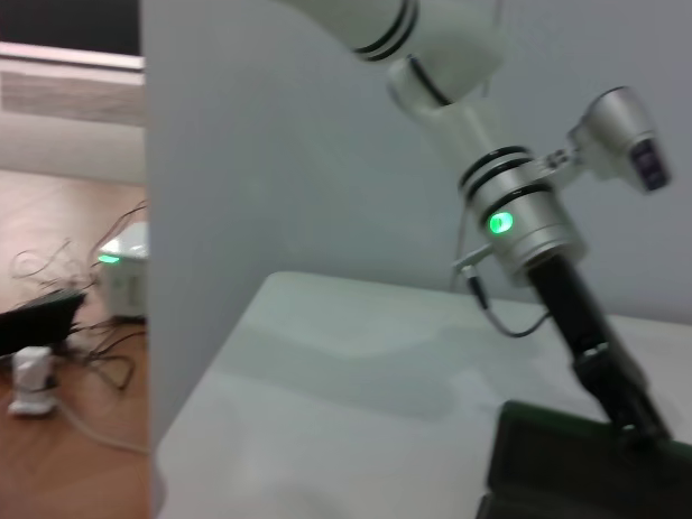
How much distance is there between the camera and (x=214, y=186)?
0.813 metres

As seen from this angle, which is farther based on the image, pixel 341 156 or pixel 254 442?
pixel 341 156

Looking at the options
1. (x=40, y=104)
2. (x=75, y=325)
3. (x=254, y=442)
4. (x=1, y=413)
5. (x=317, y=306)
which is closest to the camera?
(x=254, y=442)

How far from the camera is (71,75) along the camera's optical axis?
592.4 cm

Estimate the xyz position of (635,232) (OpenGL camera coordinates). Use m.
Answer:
(0.330, 0.031, -0.775)

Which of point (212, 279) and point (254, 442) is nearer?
point (254, 442)

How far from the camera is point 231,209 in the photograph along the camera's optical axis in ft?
2.693

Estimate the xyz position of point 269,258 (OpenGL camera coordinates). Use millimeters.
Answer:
(-94, 1, -837)

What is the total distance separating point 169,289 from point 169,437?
0.413 metres

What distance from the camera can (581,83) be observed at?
728mm

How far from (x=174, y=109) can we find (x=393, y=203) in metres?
0.274

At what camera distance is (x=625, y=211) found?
0.769m

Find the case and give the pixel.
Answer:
(583, 471)

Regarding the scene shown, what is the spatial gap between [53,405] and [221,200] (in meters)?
1.229

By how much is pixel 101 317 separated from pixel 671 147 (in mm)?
1979

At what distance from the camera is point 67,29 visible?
5524mm

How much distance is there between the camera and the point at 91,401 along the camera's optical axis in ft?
6.036

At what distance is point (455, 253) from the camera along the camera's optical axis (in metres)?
0.806
